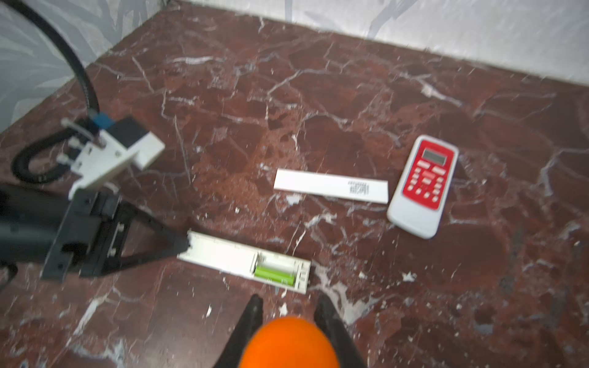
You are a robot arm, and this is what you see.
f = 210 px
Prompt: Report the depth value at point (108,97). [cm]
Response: 40.6

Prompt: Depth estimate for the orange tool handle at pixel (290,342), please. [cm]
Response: 6.4

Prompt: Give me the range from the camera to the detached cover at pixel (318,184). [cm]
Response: 28.5

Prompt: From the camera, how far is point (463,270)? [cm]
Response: 23.1

